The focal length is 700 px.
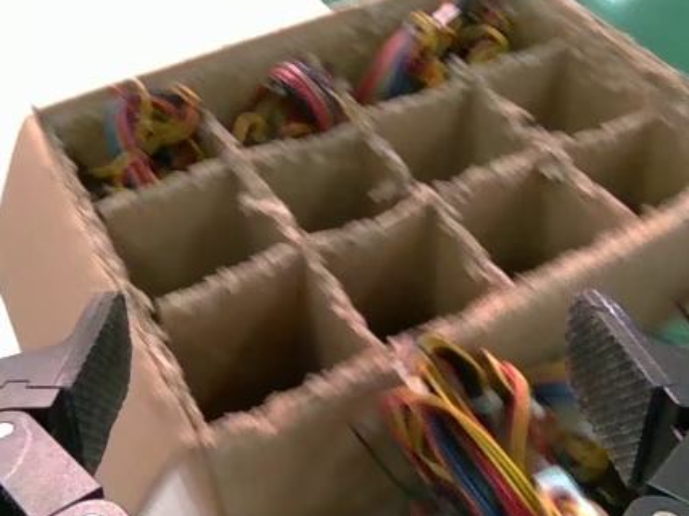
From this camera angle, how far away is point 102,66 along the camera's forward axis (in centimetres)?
84.0

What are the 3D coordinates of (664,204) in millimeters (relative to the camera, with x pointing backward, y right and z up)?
(-502, 221, 37)

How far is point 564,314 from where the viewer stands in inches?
15.63

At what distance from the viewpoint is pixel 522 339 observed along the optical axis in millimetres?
386

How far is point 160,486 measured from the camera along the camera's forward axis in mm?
317

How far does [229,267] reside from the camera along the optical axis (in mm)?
469

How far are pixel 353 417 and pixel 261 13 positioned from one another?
0.710 metres

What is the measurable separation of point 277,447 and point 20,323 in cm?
21.8

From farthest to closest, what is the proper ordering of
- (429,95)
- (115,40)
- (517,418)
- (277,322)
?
(115,40), (429,95), (277,322), (517,418)

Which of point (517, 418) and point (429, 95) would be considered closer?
point (517, 418)

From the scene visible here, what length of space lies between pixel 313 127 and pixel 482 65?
0.425ft

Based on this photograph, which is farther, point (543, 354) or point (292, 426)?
point (543, 354)

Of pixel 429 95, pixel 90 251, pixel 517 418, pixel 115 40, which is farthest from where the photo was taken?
pixel 115 40

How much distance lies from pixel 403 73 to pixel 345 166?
0.264 ft

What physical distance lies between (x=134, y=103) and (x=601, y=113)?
33.0 cm

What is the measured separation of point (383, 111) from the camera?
469mm

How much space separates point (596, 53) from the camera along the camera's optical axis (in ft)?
1.684

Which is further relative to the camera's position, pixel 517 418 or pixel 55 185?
pixel 55 185

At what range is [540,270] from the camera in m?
0.504

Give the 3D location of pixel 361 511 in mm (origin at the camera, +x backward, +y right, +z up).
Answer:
(-415, 9, -152)

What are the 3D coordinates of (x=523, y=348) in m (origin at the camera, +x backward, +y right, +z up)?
(-0.393, 0.098, -0.050)

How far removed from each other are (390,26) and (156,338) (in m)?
0.305

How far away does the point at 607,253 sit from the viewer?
0.388 m
